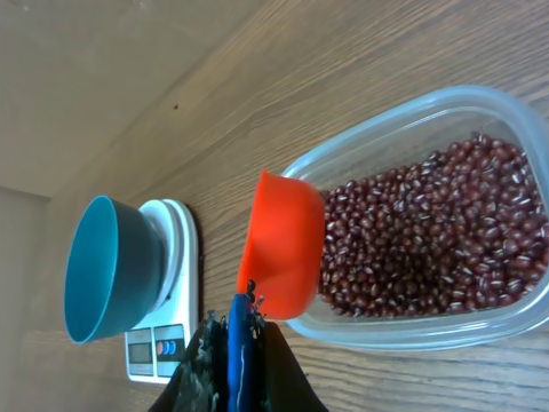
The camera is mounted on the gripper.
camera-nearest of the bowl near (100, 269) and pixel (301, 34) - pixel (301, 34)
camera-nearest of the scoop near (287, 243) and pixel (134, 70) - the scoop near (287, 243)
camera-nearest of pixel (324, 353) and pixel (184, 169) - pixel (324, 353)
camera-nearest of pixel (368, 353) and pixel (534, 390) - pixel (534, 390)
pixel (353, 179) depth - 25.0 centimeters
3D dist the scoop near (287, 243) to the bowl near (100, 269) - 42.3 centimeters
